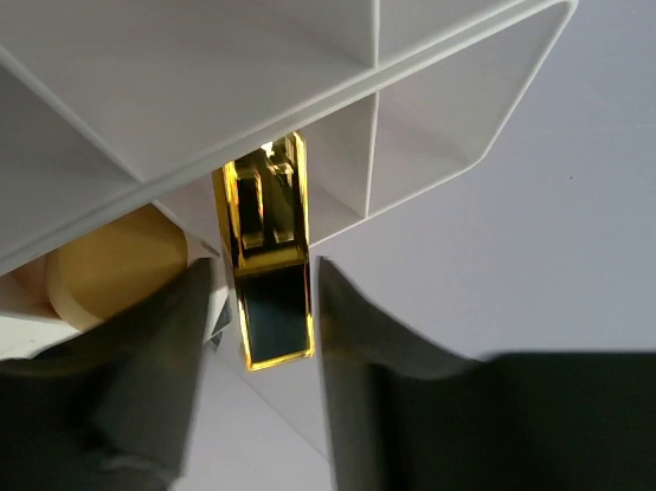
Query: After the matte tan sponge at <110, 271> and the lipstick tube at <259, 220> trade places, the matte tan sponge at <110, 271> ends up on which side of where it started in the image, right or left?
Options: right | left
Result: right
Query: Viewing this photo upside down, on which side of the lipstick tube at <259, 220> does the matte tan sponge at <110, 271> appear: left or right?
Options: right | left
Result: right
Query: Which way should the gripper drift, right or left, to bump into the white box at <200, 42>?
Options: right | left
Result: left
